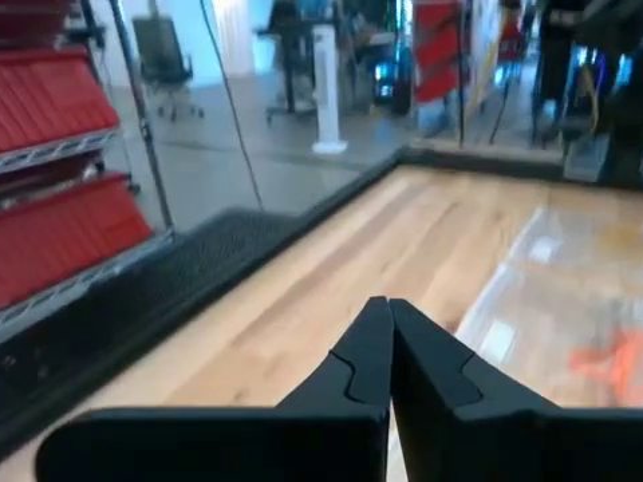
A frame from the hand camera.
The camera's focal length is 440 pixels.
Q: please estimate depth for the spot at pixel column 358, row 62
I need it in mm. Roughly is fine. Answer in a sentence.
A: The distance between the lens and the spot at pixel column 358, row 62 is 3931 mm.
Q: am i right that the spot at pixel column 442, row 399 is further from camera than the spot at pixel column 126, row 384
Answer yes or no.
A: No
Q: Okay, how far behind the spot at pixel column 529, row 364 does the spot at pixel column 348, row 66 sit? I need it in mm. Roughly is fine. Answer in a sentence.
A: The spot at pixel column 348, row 66 sits deeper in the scene than the spot at pixel column 529, row 364, by 3656 mm.
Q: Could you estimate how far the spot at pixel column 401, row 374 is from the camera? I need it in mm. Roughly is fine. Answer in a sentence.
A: The spot at pixel column 401, row 374 appears at a camera distance of 83 mm.
